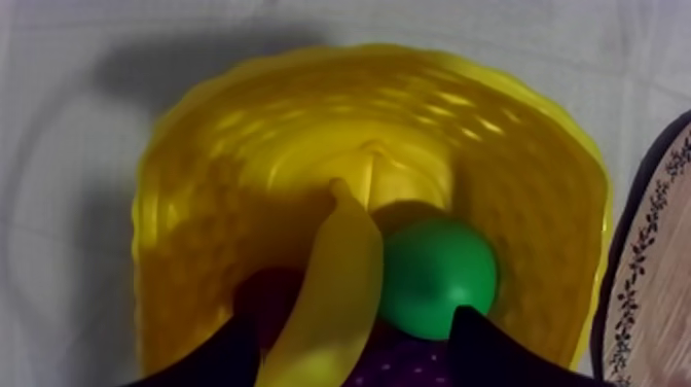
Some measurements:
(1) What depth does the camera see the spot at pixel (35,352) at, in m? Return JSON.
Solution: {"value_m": 0.268}
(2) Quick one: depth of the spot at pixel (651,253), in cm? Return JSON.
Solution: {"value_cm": 25.5}
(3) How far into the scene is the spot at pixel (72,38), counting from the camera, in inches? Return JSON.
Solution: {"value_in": 9.2}
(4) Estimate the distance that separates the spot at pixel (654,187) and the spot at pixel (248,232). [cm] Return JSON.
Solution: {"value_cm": 30.6}
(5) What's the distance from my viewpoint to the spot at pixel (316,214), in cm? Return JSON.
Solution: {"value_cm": 23.8}
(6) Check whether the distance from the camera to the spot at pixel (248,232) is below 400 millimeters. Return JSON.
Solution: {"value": true}
